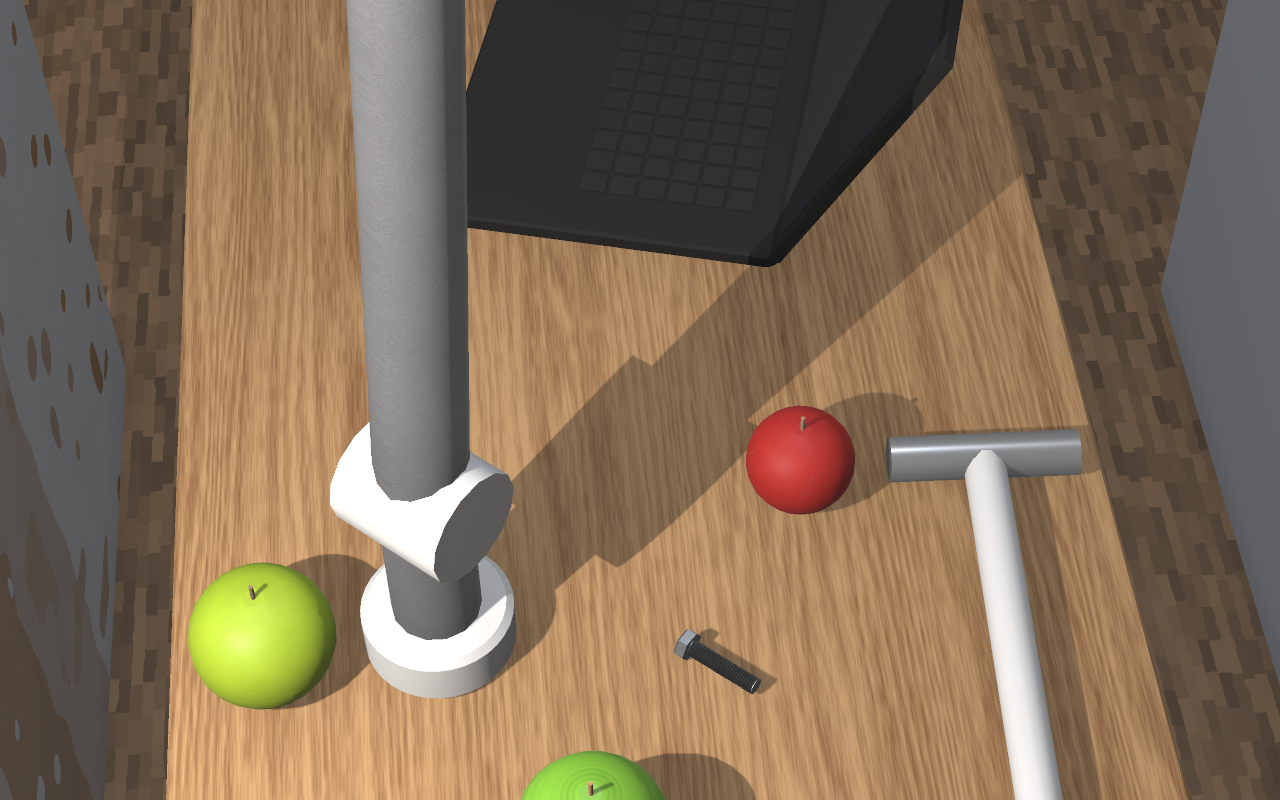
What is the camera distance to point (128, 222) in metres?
2.490

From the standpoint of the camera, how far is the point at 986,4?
267.8 cm

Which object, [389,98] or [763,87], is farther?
[763,87]

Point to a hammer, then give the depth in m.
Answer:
(1002, 571), 1.354 m

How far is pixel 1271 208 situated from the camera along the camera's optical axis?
80.51 inches

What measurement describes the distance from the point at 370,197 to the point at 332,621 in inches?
12.49

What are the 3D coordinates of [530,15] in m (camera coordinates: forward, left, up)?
(1.662, 0.075, 0.262)

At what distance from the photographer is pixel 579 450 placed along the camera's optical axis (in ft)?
4.733

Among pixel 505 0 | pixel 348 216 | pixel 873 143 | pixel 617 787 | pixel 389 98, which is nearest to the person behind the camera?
pixel 389 98

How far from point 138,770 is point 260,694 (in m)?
0.844

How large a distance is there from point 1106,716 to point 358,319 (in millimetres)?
516

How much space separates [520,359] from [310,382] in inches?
5.04

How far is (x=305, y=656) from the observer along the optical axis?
129.3 centimetres

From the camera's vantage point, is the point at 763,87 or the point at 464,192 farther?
the point at 763,87

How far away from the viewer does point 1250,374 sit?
2141mm

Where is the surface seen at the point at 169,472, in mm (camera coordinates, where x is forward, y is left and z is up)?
(2289, 442, -68)

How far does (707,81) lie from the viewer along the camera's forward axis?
1.619m

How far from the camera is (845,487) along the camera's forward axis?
1389mm
